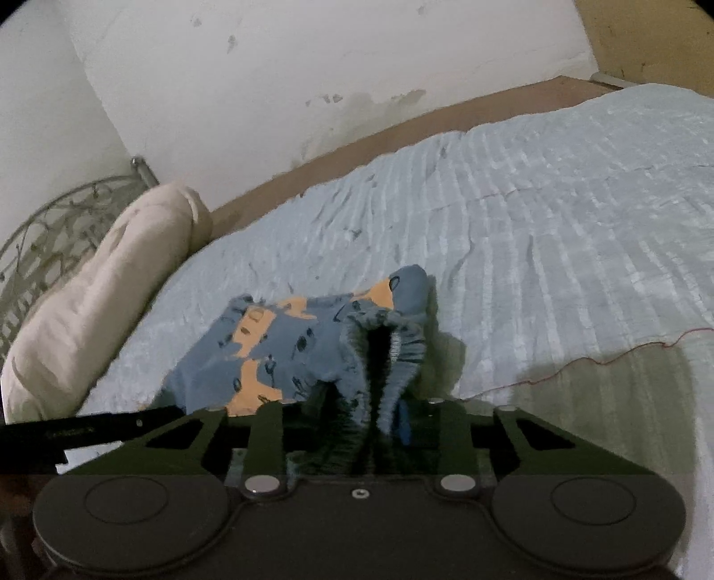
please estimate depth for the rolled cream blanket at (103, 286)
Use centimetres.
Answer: It's about 55.0 cm away.
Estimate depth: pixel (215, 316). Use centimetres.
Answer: It's 39.4 cm away.
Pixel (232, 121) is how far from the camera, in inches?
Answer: Depth: 50.7 in.
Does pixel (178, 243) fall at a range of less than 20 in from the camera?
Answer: no
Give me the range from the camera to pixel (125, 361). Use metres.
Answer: Roughly 0.478 m.
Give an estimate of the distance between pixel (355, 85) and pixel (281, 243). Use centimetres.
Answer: Roughly 101.1 cm in a straight line.
